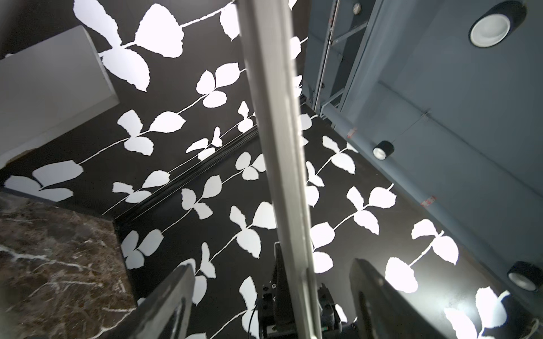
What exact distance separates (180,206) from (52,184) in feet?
1.187

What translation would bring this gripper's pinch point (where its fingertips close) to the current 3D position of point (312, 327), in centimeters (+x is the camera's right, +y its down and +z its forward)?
(2.3, 2.8, 0.2)

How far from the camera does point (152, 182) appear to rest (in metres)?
0.726

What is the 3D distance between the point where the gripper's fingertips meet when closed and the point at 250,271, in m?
0.632

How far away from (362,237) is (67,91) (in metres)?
0.787

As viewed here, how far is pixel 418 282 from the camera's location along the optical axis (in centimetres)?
60.0

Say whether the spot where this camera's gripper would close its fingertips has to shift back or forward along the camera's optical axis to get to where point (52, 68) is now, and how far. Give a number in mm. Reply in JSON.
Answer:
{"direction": "forward", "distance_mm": 129}

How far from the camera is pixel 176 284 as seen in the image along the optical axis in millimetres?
81

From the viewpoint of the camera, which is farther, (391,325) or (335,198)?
(335,198)

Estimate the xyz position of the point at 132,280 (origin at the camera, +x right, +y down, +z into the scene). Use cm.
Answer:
(-47.3, 38.2, 66.9)

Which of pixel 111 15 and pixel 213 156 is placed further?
pixel 213 156

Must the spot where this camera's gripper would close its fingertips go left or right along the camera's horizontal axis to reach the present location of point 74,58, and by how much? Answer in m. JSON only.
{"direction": "left", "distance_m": 0.233}

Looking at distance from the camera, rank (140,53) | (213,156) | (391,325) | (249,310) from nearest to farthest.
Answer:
(391,325), (140,53), (249,310), (213,156)

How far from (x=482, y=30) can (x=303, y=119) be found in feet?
3.795

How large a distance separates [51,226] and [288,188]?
68.9 centimetres

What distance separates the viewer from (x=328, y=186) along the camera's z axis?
2.484 feet

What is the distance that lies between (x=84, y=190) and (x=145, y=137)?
23.8 cm

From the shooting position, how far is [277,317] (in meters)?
0.221

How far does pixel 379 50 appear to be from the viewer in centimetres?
216.1

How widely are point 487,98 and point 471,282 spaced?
2257mm

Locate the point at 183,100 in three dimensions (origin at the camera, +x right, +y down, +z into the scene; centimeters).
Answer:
(-24.8, -18.0, 57.0)

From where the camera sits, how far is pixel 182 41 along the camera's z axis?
0.464 meters

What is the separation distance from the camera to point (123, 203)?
2.327ft

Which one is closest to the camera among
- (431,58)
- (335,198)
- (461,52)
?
(335,198)

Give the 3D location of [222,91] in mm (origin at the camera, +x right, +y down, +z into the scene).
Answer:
(-146, -228, 639)

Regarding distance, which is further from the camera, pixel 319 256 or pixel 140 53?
pixel 319 256

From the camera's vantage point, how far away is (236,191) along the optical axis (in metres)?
0.779
